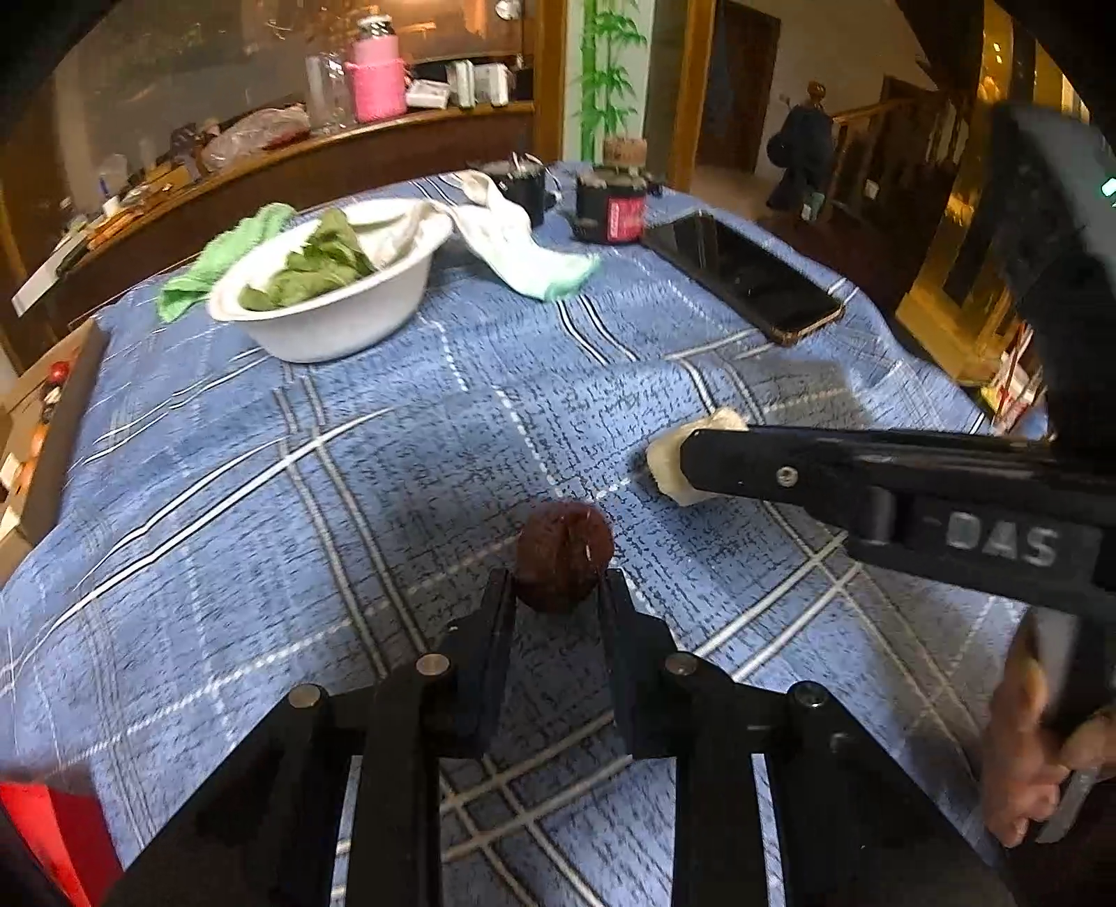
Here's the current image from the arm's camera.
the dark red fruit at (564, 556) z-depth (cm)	11.9
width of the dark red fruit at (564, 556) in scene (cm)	2.8
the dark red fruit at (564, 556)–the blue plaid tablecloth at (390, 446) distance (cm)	7.8
